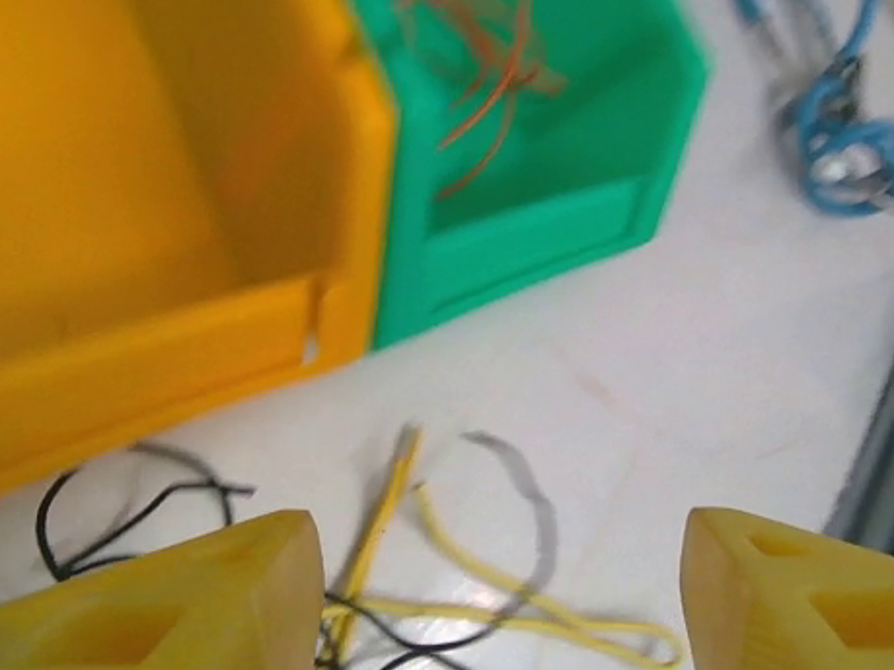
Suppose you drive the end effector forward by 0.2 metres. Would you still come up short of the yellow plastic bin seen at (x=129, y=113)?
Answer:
No
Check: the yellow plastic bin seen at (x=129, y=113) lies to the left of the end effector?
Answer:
Yes
